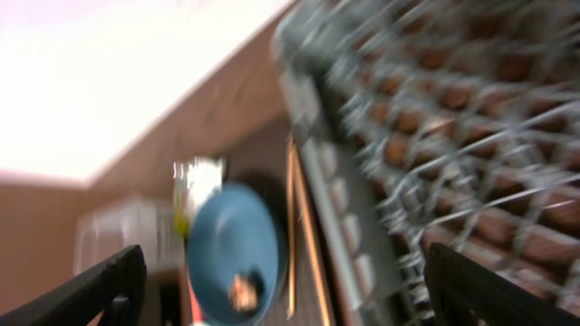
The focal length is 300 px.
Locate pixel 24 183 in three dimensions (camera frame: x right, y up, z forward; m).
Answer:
(-0.823, -0.068, 0.910)

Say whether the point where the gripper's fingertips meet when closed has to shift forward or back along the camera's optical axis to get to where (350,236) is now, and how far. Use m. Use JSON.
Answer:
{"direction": "forward", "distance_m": 0.177}

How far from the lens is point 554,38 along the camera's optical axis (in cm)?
24.9

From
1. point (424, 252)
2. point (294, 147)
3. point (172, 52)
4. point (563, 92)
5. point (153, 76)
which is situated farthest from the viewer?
point (153, 76)

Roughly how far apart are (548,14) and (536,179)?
0.473 feet

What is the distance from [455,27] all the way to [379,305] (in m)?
0.288

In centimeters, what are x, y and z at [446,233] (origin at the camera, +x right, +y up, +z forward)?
(15.7, -7.1, 28.9)

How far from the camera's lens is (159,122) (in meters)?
0.738

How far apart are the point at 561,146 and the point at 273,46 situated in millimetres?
412

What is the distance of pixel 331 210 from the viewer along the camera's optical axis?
0.272 meters

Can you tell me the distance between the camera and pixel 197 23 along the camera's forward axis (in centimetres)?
50.4

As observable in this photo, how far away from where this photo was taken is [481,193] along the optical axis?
0.269 metres

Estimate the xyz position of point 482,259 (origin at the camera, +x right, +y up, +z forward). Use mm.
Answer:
(181, -91, 270)

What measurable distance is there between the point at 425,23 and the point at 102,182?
98.1cm

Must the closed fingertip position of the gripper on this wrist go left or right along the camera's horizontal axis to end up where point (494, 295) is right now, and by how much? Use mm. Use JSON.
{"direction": "right", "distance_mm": 43}

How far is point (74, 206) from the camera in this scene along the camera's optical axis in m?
0.996

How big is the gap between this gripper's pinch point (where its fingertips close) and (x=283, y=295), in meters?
0.351

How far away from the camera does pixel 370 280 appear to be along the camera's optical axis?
0.859 feet

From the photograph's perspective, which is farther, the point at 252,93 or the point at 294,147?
the point at 252,93

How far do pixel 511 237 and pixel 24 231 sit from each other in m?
1.176

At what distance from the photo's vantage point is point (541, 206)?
244 millimetres

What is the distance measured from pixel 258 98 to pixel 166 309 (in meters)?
0.422

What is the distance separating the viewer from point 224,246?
50.0 cm

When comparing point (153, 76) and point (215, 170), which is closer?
point (215, 170)

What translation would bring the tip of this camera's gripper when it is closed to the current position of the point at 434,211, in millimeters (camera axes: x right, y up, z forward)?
(148, -15, 199)

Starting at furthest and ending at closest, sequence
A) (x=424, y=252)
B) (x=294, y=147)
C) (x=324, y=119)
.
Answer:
(x=294, y=147) > (x=324, y=119) > (x=424, y=252)

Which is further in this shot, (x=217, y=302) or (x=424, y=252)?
(x=217, y=302)
